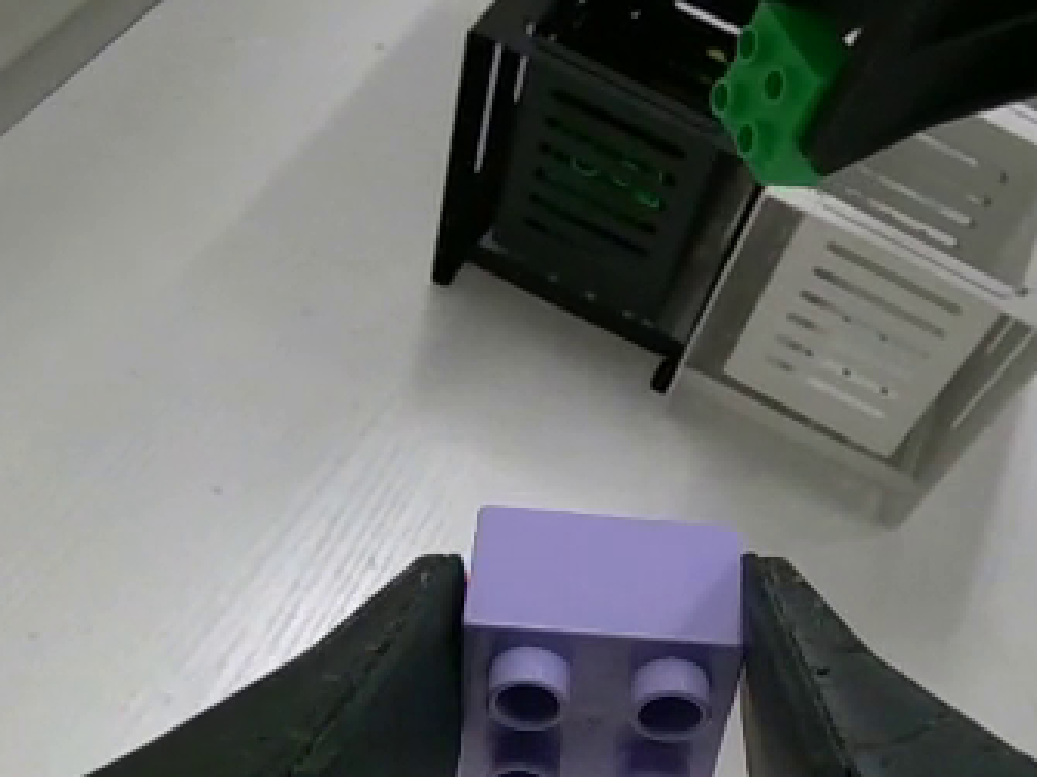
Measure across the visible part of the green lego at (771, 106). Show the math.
Real size ~ 4.2 cm
Edge pixels: (755, 178), (795, 6)
Size in pixels = sqrt((795 - 755)**2 + (178 - 6)**2) = 177 px
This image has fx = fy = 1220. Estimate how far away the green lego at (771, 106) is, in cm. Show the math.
Distance = focal length * real size / size in pixels = 1220 * 4.2 / 177 = 28.9 cm
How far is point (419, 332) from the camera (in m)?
0.49
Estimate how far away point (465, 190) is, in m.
0.46
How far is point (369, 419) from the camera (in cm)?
45.9
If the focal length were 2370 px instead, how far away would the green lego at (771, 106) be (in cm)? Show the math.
Distance = focal length * real size / size in pixels = 2370 * 4.2 / 177 = 56.2 cm
